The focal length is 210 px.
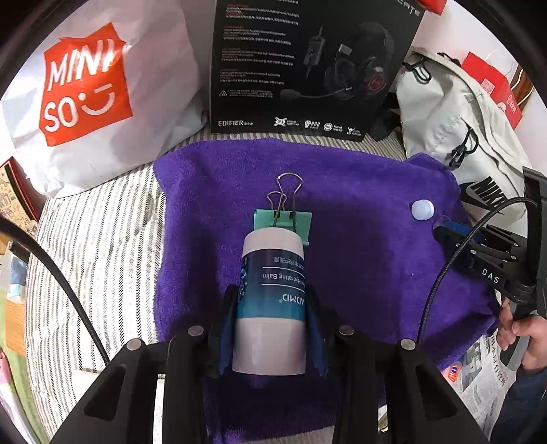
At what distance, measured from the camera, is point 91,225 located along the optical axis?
144 mm

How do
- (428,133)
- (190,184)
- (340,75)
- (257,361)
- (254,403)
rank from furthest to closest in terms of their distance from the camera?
(428,133)
(340,75)
(190,184)
(254,403)
(257,361)

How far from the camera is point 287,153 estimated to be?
17.0 centimetres

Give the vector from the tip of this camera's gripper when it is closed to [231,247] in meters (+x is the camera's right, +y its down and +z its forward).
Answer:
(-0.028, -0.028, 0.021)

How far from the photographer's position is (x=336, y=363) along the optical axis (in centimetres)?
6.3

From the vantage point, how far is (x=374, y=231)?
180 millimetres

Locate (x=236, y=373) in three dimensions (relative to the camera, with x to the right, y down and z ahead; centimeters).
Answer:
(-2.1, 8.5, 11.0)

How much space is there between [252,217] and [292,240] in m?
0.066

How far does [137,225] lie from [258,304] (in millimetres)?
133

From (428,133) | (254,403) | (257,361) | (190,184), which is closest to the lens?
(257,361)

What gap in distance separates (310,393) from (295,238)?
0.344 ft

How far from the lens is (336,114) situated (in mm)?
215

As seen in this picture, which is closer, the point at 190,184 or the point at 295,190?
the point at 190,184

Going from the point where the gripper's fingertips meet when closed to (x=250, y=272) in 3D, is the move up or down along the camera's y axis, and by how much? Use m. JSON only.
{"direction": "up", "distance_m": 0.018}

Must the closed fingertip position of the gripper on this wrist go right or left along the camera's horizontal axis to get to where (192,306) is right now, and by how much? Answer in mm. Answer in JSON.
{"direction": "left", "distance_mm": 43}

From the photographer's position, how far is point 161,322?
0.093 m

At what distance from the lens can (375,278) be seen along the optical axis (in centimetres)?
15.7

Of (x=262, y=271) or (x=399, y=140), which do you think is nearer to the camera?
(x=262, y=271)

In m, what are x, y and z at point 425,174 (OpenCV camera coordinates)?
(0.196, -0.080, 0.202)

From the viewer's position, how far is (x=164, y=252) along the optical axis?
0.114 meters

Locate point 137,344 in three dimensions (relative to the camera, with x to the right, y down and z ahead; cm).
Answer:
(-5.2, 4.2, 6.2)

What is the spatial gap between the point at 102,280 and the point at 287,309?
0.147 metres

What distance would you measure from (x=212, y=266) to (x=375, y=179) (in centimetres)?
18.2

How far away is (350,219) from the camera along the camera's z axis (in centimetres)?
18.2

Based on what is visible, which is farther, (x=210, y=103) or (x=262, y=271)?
(x=210, y=103)

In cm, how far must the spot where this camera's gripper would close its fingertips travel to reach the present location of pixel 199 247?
5.4

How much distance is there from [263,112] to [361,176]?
0.126 meters
